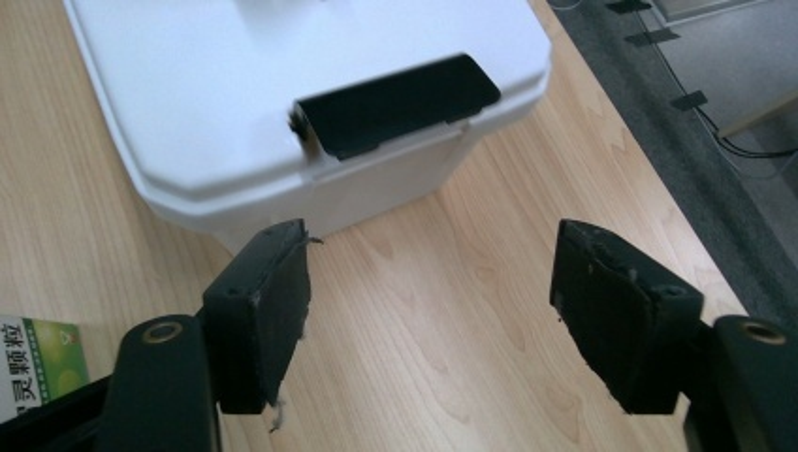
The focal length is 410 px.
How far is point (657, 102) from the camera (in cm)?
122.6
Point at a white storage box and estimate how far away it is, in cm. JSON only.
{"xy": [206, 66], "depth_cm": 14.2}
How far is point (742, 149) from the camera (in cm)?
122.3
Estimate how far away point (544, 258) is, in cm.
30.6
